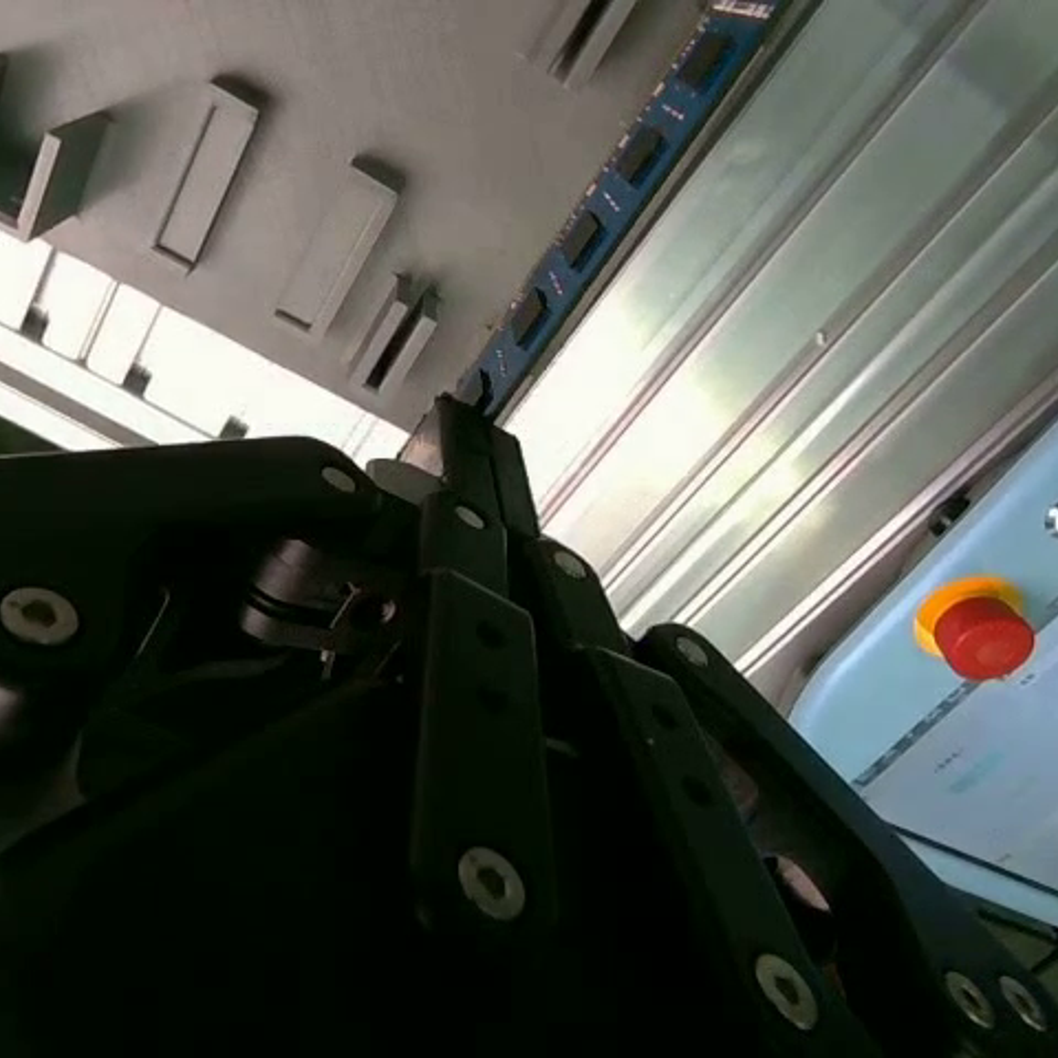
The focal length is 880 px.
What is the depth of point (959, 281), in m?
0.288
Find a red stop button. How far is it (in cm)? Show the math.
Pixel: (986, 640)
Opposite edges: (951, 607), (1014, 671)
Span in pixels = √((1014 − 951)² + (671 − 607)²) = 90 px
Actual span ≈ 3.0 cm
Depth = focal length × actual span ÷ span in pixels = 880 × 3.0 ÷ 90 = 29.3 cm
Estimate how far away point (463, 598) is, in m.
0.098
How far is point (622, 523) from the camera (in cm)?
34.3
